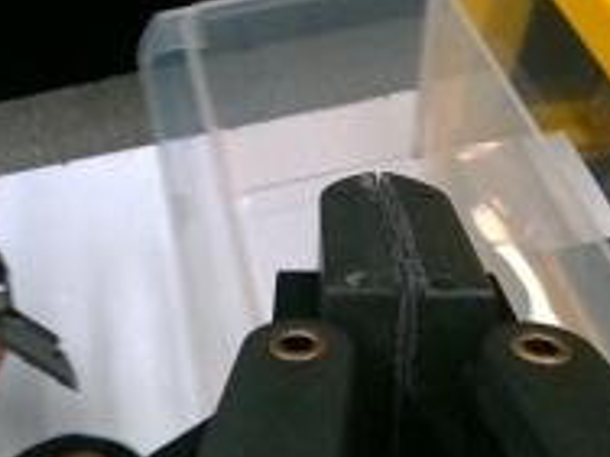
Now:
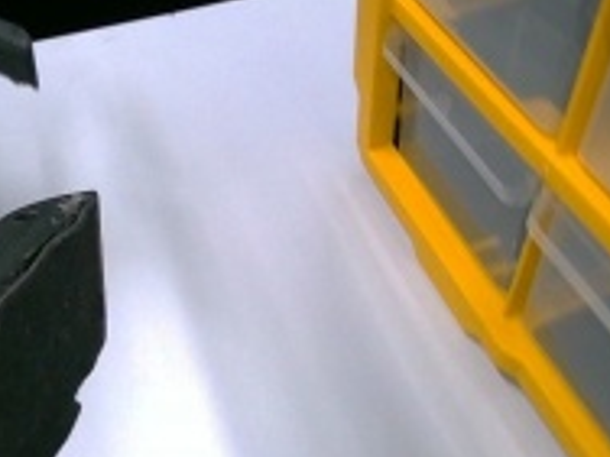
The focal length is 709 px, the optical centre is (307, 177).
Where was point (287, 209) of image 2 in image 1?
hidden
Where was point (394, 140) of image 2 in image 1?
hidden
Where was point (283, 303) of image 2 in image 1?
out of view
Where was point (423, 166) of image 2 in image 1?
hidden
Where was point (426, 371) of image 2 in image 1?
out of view
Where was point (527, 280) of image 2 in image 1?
out of view
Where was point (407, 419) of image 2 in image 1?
out of view
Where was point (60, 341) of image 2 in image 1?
on the gripper
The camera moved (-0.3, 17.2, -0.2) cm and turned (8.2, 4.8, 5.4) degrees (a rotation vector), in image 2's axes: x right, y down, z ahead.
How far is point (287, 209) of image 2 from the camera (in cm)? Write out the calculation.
In image 1: hidden, so can't triangulate
Estimated depth: about 39.0 cm
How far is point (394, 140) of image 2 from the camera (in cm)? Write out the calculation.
In image 1: hidden, so can't triangulate
Estimated depth: about 39.1 cm
